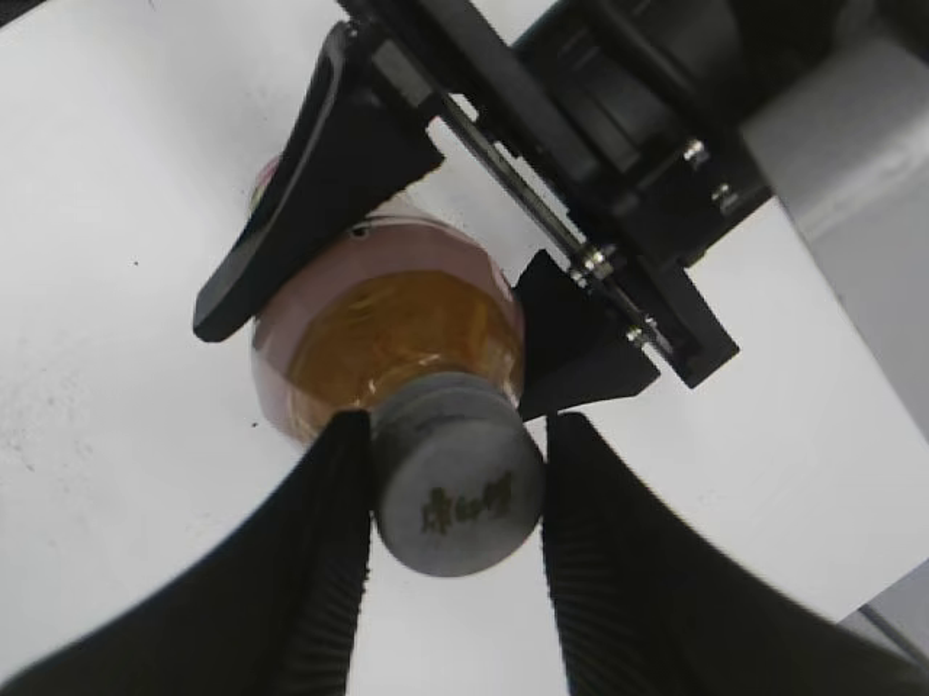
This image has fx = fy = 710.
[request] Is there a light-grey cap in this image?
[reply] yep
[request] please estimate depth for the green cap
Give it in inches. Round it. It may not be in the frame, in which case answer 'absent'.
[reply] absent
